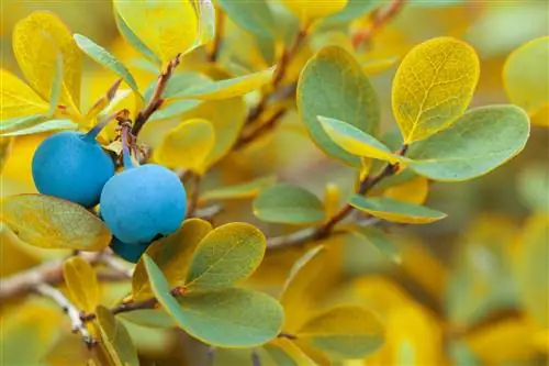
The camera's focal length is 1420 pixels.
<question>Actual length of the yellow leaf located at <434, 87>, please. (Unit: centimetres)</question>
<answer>1.2 cm, roughly.</answer>
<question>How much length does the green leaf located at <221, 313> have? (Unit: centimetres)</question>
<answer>Best guess, 1.3 cm.</answer>
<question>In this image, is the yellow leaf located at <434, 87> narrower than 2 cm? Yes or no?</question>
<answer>yes</answer>
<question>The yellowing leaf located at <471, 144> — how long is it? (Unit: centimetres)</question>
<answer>It's 1.3 cm long.</answer>
